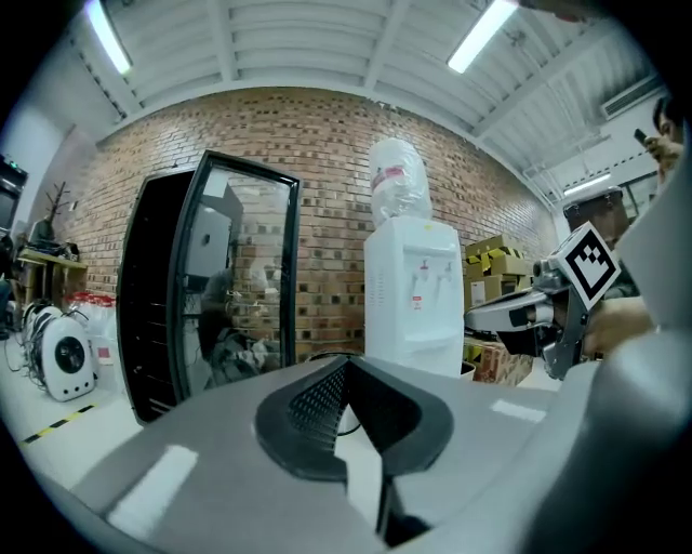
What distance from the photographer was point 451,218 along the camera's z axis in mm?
1133

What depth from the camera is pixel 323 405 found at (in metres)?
0.07

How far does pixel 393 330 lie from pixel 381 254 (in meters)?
0.26

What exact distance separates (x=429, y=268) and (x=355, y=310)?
45.0 cm

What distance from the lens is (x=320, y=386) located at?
0.235 ft

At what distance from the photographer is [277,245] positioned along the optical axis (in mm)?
523

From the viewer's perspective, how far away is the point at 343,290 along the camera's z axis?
843 mm

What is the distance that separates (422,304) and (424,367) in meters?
0.21

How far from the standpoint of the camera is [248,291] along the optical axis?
47.0 centimetres

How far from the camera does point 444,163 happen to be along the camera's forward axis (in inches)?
48.62

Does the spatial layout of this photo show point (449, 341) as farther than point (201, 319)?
Yes

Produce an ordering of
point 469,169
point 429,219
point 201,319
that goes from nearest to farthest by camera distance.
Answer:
point 201,319, point 429,219, point 469,169

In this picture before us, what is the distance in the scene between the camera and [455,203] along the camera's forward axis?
1.18 meters

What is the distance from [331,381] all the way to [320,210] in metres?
0.90

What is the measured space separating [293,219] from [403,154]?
54.7cm

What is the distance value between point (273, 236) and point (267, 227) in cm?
3.5

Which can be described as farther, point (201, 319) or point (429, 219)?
point (429, 219)

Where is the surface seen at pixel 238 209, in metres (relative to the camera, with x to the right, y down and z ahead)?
(-0.351, -0.218, 0.451)

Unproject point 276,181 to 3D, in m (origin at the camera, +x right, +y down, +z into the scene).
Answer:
(-0.258, -0.349, 0.522)

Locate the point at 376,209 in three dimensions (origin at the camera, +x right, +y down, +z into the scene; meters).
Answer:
(0.122, -0.273, 0.630)

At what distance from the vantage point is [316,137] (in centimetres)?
92.4

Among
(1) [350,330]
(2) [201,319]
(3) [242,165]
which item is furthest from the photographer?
(1) [350,330]

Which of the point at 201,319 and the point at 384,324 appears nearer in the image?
the point at 201,319
